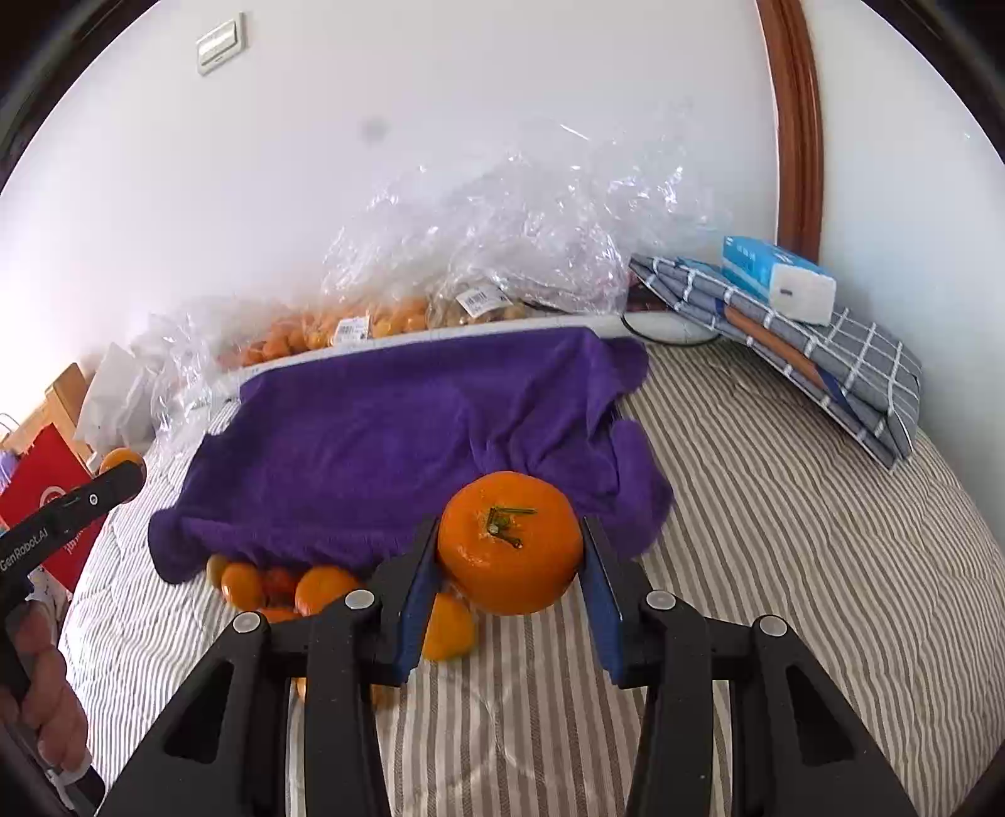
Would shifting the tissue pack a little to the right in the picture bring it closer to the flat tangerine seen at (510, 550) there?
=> no
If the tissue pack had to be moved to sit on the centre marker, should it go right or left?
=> left
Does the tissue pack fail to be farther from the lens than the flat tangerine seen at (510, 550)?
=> no
